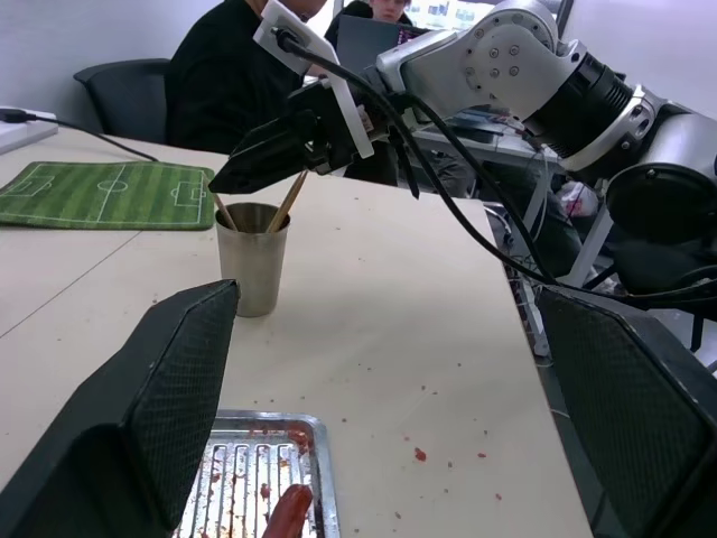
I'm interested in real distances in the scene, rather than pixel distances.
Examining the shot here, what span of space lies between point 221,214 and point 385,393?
0.638 feet

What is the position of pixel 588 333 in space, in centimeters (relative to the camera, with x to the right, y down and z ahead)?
(4.4, 1.1, 8.1)

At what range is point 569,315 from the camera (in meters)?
0.088

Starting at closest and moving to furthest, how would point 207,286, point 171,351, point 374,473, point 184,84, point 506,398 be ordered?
1. point 171,351
2. point 207,286
3. point 374,473
4. point 506,398
5. point 184,84

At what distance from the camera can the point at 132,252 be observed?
451 millimetres

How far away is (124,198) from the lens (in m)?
0.539

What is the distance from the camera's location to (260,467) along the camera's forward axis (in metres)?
0.254

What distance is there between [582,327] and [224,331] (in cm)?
7.1

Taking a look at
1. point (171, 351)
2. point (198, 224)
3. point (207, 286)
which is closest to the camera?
point (171, 351)

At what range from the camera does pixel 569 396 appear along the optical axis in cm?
8.6

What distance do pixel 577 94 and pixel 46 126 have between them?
2.536ft

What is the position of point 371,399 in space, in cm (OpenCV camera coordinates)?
(1.4, 9.2, 31.9)

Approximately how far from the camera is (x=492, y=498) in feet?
0.865

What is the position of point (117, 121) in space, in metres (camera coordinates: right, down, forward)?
(-0.463, -0.300, 0.860)

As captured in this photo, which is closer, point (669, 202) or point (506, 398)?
point (669, 202)

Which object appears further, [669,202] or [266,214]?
[266,214]

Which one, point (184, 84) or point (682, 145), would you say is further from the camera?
point (184, 84)

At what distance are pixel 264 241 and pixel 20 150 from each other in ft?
1.734

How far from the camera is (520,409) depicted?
0.333 meters

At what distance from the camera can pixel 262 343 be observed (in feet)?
1.172

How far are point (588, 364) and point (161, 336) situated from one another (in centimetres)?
7.5

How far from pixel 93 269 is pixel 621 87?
46.0cm

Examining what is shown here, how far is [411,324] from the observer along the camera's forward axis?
0.406 metres
